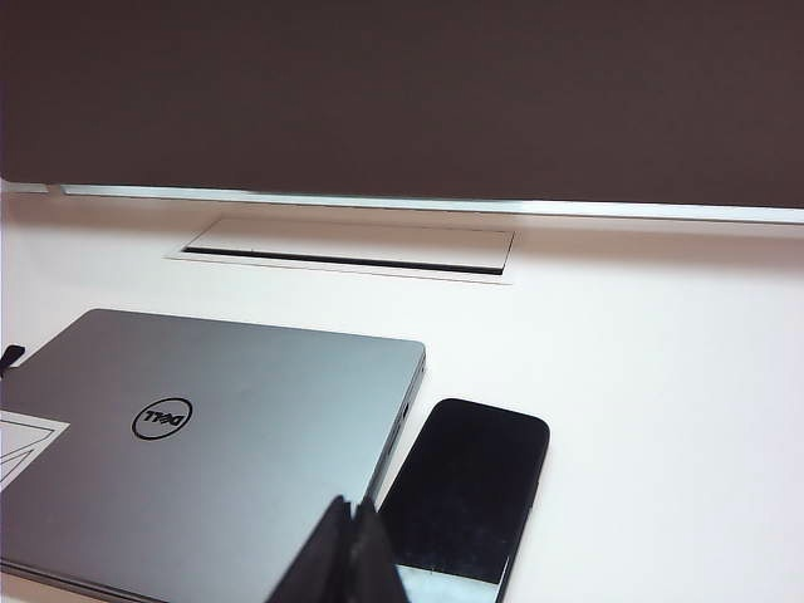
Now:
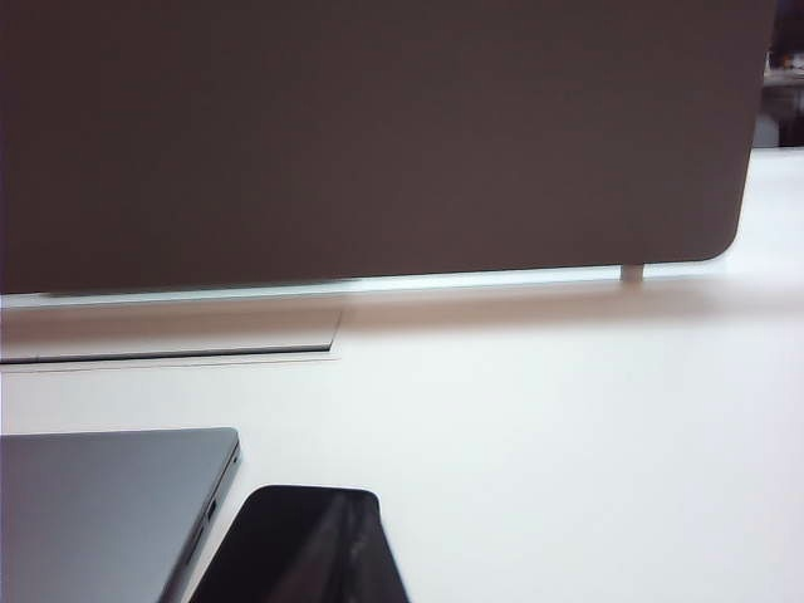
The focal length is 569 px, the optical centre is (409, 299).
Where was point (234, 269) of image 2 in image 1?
[415, 183]
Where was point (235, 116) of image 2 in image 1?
[433, 33]
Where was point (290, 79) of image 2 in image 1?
out of view
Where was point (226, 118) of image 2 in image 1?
[424, 36]
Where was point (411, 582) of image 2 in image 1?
[576, 504]
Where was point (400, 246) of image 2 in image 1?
[581, 173]
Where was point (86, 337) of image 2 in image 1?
[288, 236]
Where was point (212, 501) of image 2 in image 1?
[406, 403]
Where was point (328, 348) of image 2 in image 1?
[501, 271]
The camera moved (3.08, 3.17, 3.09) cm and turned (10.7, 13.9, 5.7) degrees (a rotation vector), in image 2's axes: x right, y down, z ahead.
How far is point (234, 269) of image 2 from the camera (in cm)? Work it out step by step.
Match in image 1: (415, 183)
Lens distortion: small
Without the rotation = (415, 183) rotated by (-10.7, -13.9, -5.7) degrees = (269, 296)
Disparity in x = 269 − 234 = 35 px
Pixels from centre = 269 − 409 = -140 px
Depth = (focal length × move right − pixels from centre × move ahead) / disparity = (569 × 3.08 − (-140) × 3.09) / 35 = (1752.52 − (-432.6)) / 35 = 2185.12 / 35 = 62.4 cm
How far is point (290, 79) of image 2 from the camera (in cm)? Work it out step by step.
Match in image 1: out of view, so can't triangulate
Estimated depth ≈ 53.8 cm
